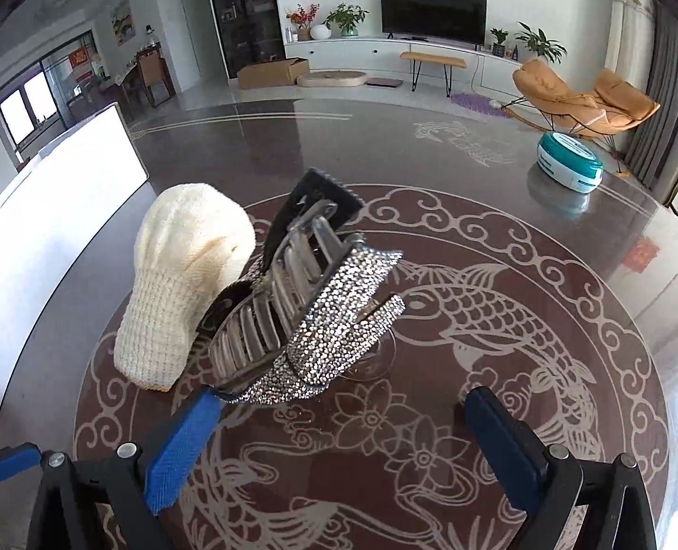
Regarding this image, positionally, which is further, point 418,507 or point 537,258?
point 537,258

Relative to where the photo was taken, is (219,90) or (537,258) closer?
(537,258)

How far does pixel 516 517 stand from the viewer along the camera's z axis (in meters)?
0.072

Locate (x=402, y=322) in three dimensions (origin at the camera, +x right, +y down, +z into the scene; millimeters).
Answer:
(30, 23, 137)

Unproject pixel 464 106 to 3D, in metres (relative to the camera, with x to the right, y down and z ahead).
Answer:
(0.858, -1.193, 1.660)

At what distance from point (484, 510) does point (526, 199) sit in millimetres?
215

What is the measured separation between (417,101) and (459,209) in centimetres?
201.3

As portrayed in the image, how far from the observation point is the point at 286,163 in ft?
0.792

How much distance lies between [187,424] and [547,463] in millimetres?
111

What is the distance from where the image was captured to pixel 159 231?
12.4 cm

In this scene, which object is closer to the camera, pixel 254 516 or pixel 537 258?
pixel 254 516

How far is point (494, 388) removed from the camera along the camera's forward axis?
0.364 ft

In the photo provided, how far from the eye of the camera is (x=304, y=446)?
0.339 feet

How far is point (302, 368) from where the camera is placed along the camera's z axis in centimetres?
8.1

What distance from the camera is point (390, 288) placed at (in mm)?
149

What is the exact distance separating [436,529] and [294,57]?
304.6cm

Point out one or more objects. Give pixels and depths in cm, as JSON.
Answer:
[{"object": "table", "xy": [572, 271], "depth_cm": 14.8}, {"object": "cream knitted glove", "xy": [183, 286], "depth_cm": 11.8}, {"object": "teal round box", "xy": [570, 160], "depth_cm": 19.0}]

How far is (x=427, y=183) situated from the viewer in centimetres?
20.8
